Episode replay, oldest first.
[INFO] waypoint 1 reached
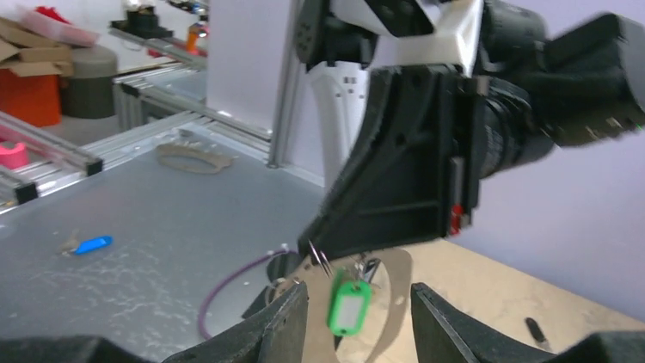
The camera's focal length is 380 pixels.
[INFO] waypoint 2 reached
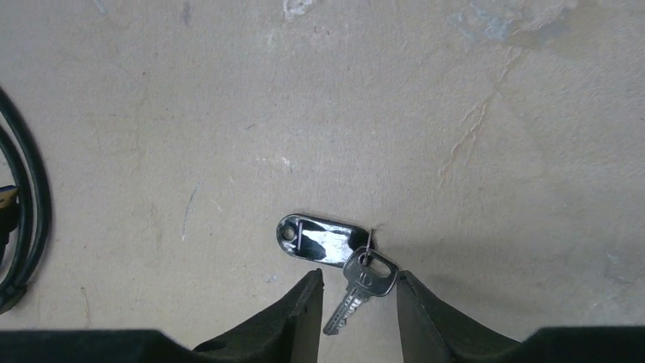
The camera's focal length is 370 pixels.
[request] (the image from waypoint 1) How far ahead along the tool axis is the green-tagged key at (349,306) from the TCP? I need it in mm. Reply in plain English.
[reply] About 36mm, forward only.
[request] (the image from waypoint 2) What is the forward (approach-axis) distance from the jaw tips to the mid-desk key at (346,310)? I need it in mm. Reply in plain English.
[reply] The mid-desk key at (346,310): 7mm.
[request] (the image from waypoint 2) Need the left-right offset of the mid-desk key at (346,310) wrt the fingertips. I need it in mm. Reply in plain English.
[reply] Roughly 7mm left.
